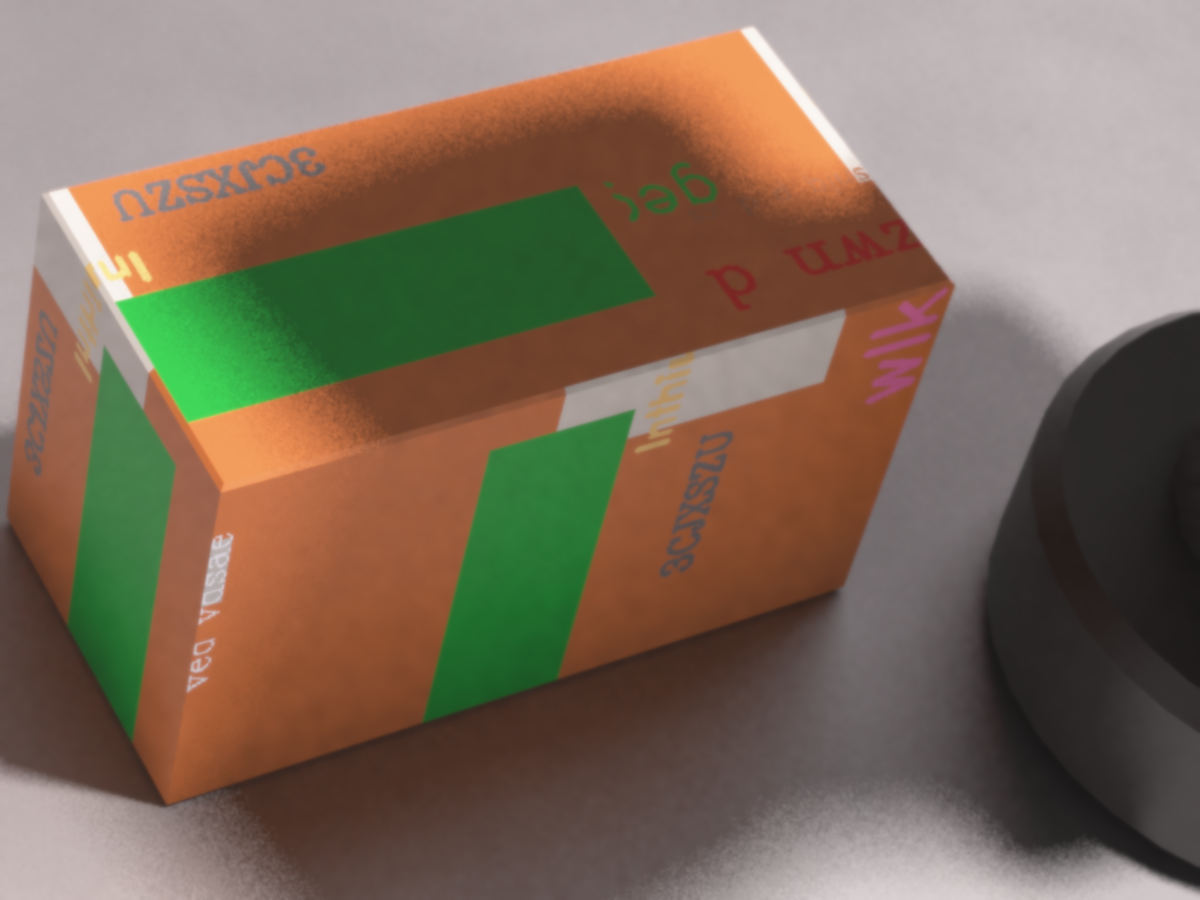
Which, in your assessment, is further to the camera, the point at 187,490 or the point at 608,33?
the point at 608,33

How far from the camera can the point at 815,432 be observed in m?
0.56

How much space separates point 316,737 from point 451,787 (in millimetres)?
23

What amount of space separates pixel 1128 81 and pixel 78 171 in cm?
20.8

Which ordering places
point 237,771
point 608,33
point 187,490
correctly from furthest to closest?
point 608,33 → point 237,771 → point 187,490

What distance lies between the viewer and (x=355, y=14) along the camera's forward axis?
26.75 inches

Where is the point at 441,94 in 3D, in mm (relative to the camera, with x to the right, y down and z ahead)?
(-29, -65, 669)

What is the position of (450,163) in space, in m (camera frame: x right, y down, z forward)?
(-0.022, -0.043, 0.549)

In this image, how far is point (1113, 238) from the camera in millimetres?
678

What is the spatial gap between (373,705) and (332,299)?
6.9 cm

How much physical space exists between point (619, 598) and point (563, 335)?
5.9 centimetres

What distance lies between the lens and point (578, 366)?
20.69 inches

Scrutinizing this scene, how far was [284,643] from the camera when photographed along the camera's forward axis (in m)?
0.53

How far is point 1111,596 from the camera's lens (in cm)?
56.8

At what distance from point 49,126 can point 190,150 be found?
0.082 feet

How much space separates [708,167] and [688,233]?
1.6 cm

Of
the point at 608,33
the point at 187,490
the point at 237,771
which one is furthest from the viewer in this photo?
the point at 608,33

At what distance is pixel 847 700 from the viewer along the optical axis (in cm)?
59.0

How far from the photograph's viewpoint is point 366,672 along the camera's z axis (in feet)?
1.80

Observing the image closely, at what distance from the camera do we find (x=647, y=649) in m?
0.59

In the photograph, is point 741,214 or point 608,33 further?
point 608,33

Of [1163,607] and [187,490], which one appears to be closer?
[187,490]

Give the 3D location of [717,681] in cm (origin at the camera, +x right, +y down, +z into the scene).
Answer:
(1.9, 3.7, 58.7)
